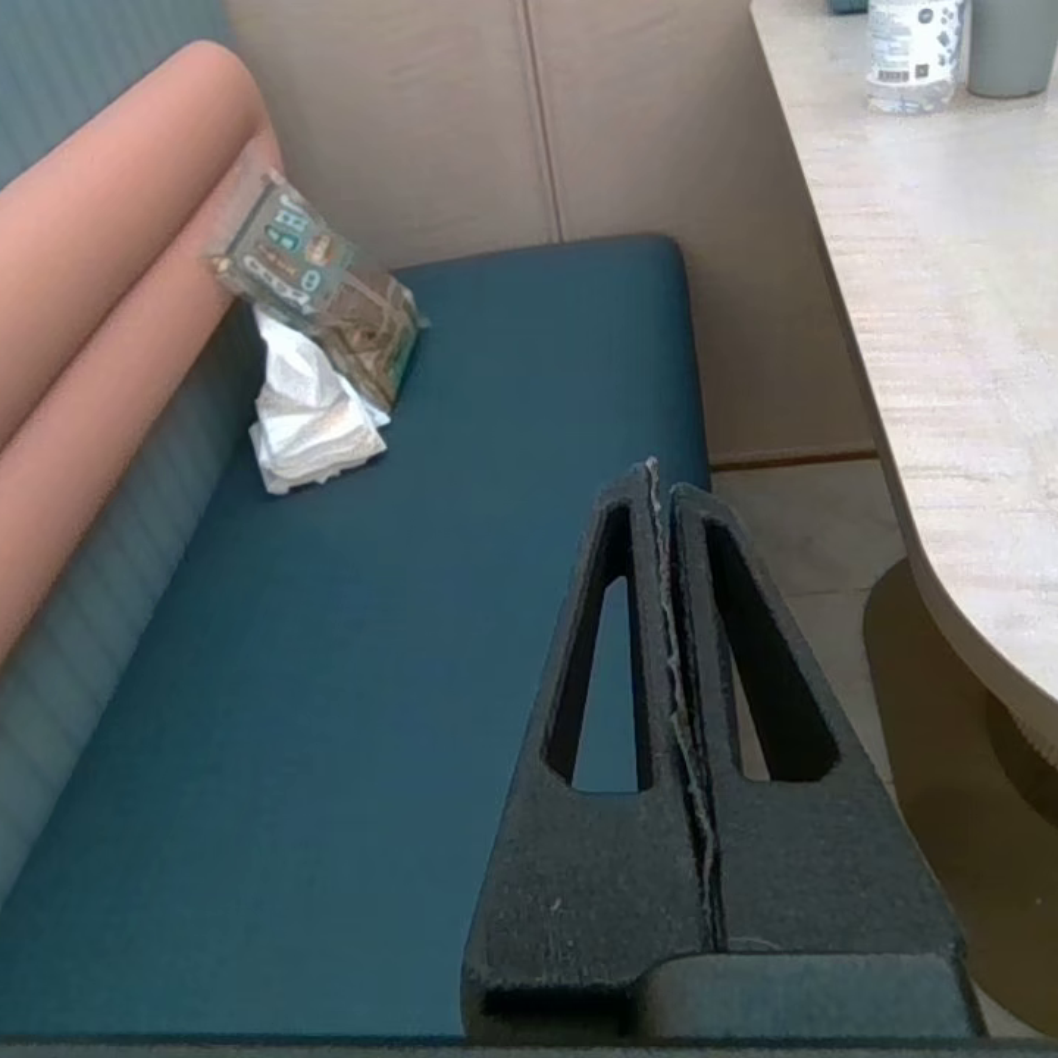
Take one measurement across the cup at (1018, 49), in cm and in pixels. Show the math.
Real size ≈ 6.2 cm
Endpoints: (972, 49), (1055, 49)
Apparent size = 1055 − 972 = 83 px
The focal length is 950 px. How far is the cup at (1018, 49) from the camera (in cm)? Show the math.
Depth = focal length × real size / apparent size = 950 × 6.2 / 83 = 71.0 cm
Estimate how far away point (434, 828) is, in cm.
67.2
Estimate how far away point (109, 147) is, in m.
0.863
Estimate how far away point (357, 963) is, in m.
0.602
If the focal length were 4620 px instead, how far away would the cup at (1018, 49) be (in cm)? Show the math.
Depth = focal length × real size / apparent size = 4620 × 6.2 / 83 = 345.1 cm
